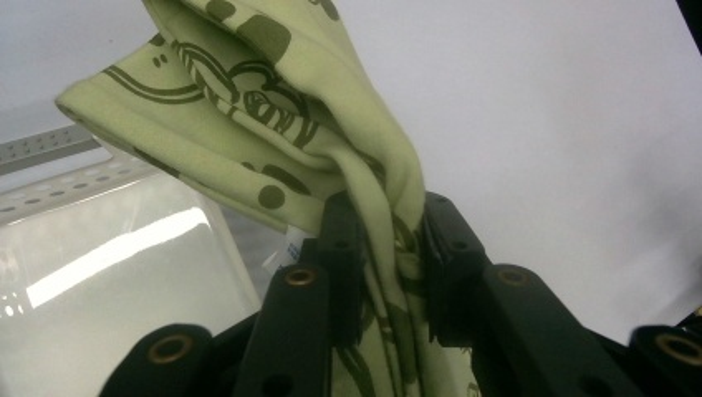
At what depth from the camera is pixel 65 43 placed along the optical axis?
0.867ft

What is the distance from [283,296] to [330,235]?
0.021m

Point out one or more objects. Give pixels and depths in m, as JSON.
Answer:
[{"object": "cloth", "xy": [249, 91], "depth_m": 0.107}]

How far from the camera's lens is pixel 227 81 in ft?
0.344

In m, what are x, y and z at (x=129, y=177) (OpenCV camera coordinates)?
(-0.160, -0.015, 0.259)

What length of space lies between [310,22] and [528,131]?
34.5cm

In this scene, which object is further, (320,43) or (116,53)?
(116,53)

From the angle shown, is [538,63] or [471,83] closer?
[471,83]

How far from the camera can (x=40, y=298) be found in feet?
0.789

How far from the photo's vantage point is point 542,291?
2.61 inches

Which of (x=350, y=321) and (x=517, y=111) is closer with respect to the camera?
(x=350, y=321)

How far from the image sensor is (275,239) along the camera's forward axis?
11.46 inches

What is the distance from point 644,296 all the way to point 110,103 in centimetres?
51.6

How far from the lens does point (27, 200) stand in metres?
0.228

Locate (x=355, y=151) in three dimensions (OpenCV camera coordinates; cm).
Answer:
(0.1, -1.3, 9.6)

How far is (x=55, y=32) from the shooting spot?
0.263 m

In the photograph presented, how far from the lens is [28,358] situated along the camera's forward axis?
23.5 cm

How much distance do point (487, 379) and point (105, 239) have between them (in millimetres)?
275
